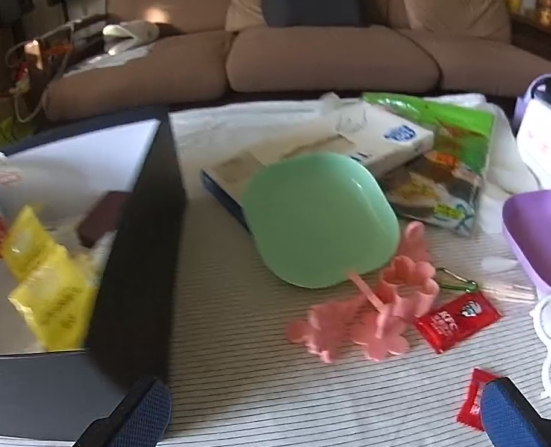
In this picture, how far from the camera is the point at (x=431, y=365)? approximately 242 mm
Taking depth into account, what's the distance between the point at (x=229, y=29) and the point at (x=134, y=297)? approximately 1398 mm
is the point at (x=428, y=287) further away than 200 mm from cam yes
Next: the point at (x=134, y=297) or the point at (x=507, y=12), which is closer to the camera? the point at (x=134, y=297)
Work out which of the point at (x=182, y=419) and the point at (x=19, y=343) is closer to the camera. the point at (x=182, y=419)
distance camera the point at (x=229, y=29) approximately 1344 mm
